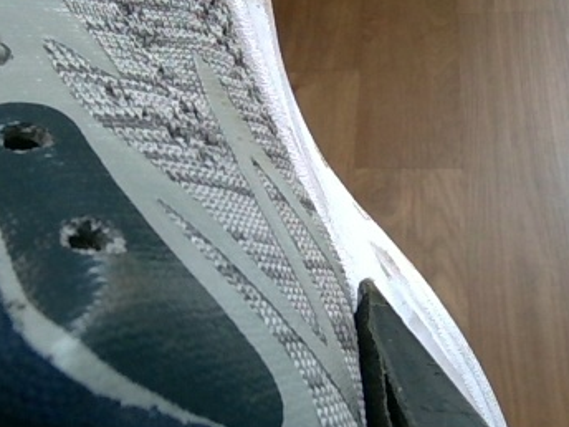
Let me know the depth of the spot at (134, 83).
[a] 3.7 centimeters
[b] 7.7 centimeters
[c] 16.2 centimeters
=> b
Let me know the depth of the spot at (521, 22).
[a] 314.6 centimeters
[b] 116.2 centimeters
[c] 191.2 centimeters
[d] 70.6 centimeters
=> d
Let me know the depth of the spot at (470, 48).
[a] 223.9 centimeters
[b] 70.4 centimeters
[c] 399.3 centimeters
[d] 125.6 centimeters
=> b
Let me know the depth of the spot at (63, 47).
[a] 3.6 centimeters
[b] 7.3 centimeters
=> b
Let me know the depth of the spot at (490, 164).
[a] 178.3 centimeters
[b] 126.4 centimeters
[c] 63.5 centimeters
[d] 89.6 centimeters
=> c
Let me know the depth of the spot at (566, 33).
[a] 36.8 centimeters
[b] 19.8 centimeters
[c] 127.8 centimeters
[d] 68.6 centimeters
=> d
